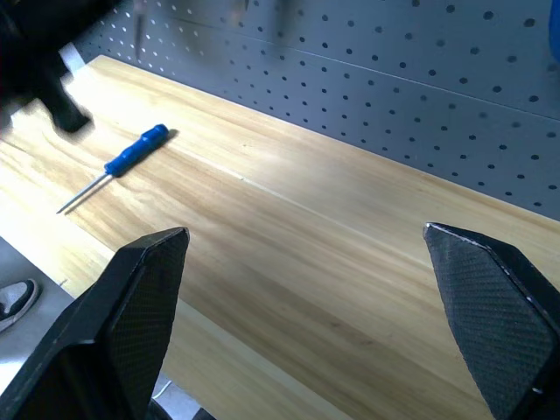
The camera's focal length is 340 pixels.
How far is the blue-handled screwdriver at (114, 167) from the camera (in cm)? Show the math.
Physical size ≈ 15.0 cm
Edge pixels: (60, 208), (166, 128)
Size in pixels = √((166 − 60)² + (208 − 128)²) = 133 px
Distance from the camera = focal length × physical size / size in pixels = 340 × 15.0 / 133 = 38.3 cm
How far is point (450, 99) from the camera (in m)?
0.301
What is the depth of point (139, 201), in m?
0.368
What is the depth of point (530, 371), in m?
0.061
